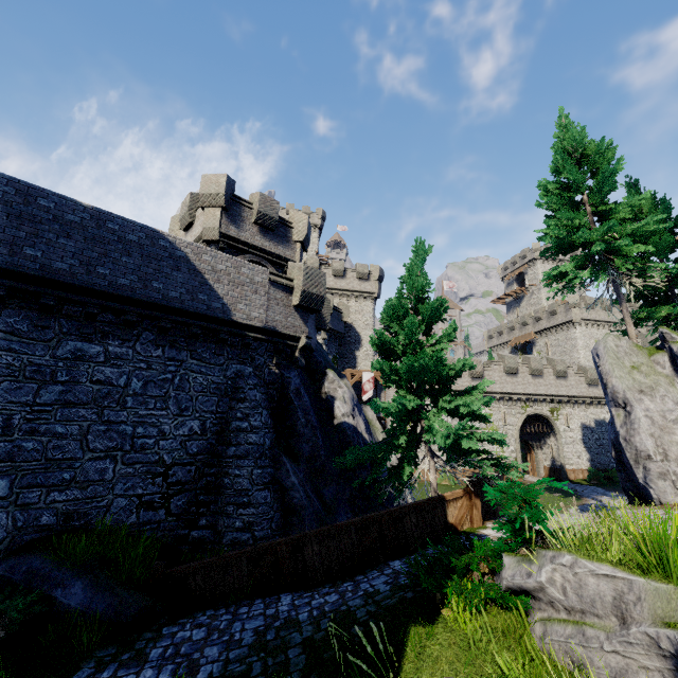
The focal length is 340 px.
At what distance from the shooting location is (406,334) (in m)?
11.9

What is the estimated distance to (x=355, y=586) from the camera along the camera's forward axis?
7.93 meters

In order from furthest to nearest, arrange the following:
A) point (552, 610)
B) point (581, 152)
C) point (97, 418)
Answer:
point (581, 152) → point (97, 418) → point (552, 610)

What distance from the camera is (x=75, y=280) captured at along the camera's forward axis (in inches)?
379

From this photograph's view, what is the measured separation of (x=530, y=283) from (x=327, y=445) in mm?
65096

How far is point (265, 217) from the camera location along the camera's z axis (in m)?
19.1

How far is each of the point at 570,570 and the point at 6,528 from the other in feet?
39.0

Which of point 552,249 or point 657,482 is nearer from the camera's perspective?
point 657,482

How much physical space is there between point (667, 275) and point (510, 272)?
56026 mm

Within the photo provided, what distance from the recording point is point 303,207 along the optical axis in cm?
5459

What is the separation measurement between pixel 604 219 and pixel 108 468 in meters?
23.0

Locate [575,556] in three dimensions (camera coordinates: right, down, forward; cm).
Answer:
(318, 292, 455)

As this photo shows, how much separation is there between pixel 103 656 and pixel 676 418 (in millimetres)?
16698

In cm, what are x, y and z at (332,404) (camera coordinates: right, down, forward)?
(-31, 293, 1527)

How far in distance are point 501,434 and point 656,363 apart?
8.72m

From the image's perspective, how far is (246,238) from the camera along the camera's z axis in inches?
730

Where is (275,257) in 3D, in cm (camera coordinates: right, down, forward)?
(-368, -473, 1980)

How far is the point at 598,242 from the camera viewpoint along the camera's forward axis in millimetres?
15211

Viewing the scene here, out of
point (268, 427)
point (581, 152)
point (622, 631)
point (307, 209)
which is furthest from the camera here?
point (307, 209)

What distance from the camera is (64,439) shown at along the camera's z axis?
9250 mm

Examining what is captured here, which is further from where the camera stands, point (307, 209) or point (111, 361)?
point (307, 209)

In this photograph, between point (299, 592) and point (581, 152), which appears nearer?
point (299, 592)

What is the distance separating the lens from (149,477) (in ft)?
34.3
